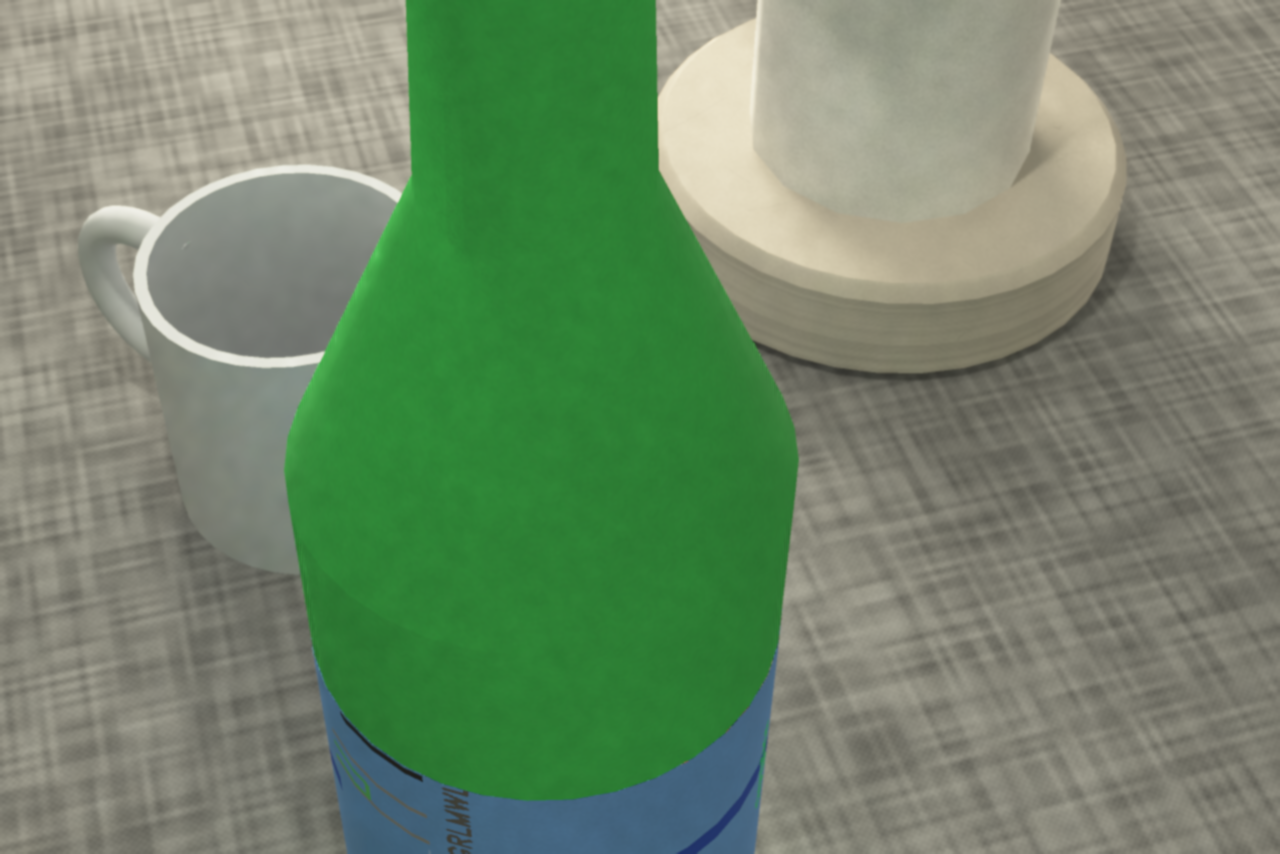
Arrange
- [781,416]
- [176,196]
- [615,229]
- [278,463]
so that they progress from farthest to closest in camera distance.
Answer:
[176,196] > [278,463] > [781,416] > [615,229]

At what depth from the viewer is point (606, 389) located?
25.2cm

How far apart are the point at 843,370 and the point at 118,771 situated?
0.230 metres

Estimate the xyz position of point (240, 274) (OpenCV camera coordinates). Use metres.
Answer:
(-0.106, -0.041, 0.523)

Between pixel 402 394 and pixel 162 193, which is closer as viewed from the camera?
pixel 402 394

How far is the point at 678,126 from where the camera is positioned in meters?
0.587

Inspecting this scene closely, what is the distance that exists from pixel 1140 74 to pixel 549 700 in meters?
0.462

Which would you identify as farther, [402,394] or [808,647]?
[808,647]

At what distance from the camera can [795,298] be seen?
550 millimetres

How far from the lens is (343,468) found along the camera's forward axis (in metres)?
0.269

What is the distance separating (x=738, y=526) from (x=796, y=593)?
0.792 feet

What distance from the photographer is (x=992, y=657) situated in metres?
0.498

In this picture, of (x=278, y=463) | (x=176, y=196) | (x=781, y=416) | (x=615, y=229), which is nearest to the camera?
(x=615, y=229)

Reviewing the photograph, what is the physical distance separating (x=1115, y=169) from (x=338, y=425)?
0.365 metres

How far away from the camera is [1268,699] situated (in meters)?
0.491

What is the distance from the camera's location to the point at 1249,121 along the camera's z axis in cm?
65.1

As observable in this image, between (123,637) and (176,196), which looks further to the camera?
(176,196)

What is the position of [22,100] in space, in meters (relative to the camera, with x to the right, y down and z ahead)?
(-0.203, -0.107, 0.646)

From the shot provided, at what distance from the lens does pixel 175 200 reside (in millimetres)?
613

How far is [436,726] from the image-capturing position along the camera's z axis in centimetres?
28.3

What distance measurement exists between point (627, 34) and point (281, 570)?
1.019 ft

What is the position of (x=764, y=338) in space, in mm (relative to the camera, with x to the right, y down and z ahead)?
(36, -25, 567)

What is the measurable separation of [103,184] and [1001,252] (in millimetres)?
279
